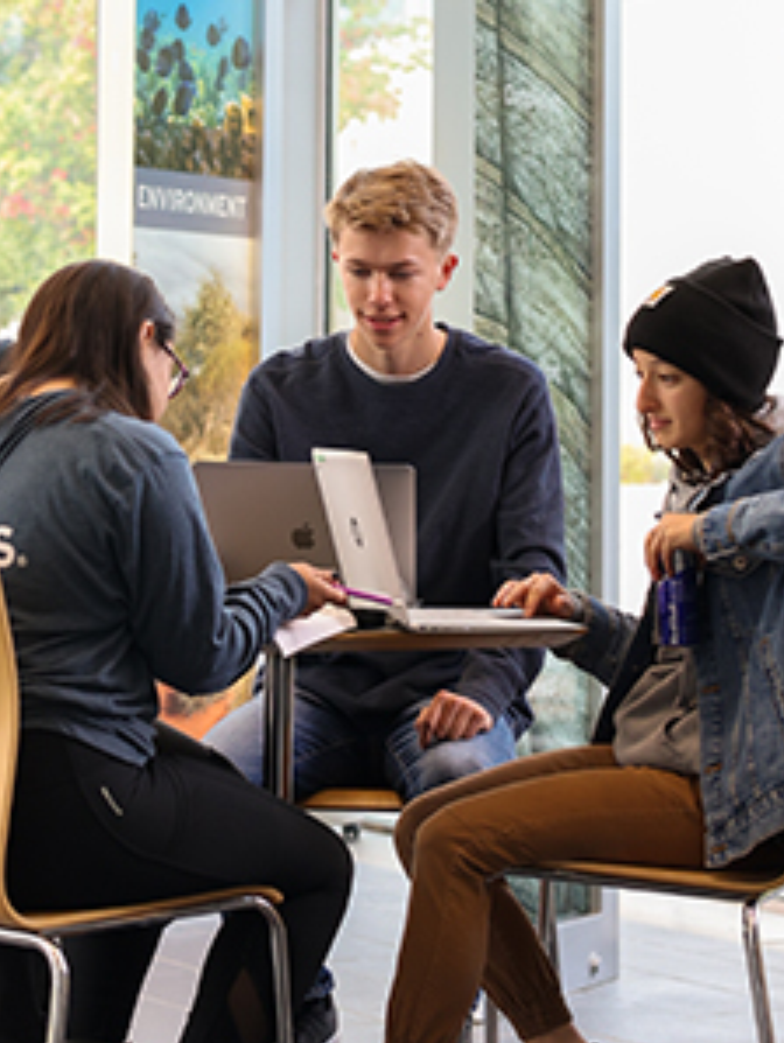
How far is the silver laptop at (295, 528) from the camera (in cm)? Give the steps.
Endpoints: (207, 524), (415, 528)
Physical size ≈ 25.7 cm
Apparent size = sqrt((415 - 207)^2 + (528 - 524)^2) = 208 px
Focal length ≈ 2250 px
Distance = focal length * physical size / apparent size = 2250 * 25.7 / 208 = 278.0 cm
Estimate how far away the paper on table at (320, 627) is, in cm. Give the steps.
Endpoints: (275, 646), (351, 612)
Physical size ≈ 9.2 cm
Apparent size = sqrt((351 - 275)^2 + (646 - 612)^2) = 83 px
Distance = focal length * physical size / apparent size = 2250 * 9.2 / 83 = 249.4 cm
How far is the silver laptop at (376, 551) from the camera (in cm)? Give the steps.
Endpoints: (314, 449), (558, 645)
Physical size ≈ 39.3 cm
Apparent size = sqrt((558 - 314)^2 + (645 - 449)^2) = 313 px
Distance = focal length * physical size / apparent size = 2250 * 39.3 / 313 = 282.5 cm
